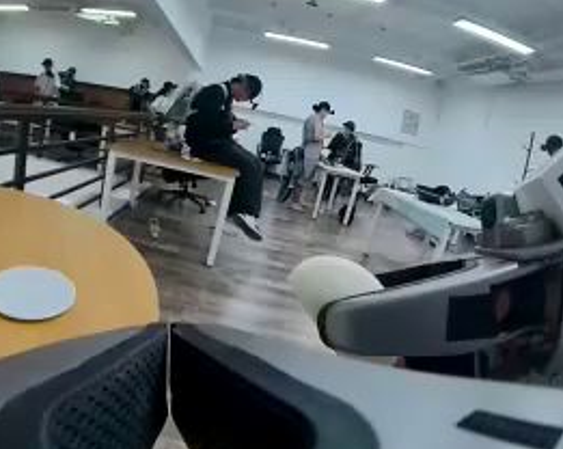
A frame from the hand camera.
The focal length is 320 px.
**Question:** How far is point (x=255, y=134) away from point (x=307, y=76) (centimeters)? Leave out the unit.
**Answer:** 160.2

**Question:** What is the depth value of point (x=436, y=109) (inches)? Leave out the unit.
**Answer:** 281.4

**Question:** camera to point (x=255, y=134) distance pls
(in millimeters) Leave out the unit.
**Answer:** 6282

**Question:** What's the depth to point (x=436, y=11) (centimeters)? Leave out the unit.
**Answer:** 479.8

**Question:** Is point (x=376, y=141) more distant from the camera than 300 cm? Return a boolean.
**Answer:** true

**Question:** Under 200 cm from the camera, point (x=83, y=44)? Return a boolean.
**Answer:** false

